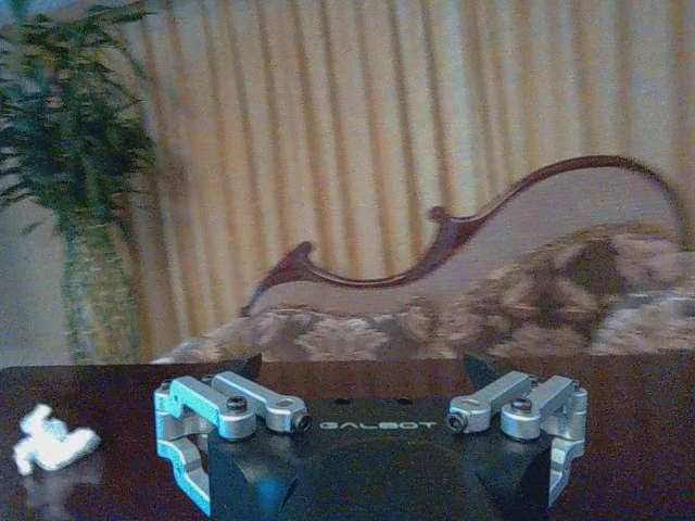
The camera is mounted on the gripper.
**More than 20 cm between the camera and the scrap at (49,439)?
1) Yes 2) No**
1)

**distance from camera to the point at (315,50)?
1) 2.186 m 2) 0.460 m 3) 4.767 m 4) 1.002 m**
1)

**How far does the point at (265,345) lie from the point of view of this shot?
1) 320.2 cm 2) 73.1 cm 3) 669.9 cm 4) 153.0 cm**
4)

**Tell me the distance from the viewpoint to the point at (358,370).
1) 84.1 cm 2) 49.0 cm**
2)

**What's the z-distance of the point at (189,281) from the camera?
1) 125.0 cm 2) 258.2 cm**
2)

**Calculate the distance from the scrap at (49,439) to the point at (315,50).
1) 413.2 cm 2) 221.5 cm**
2)

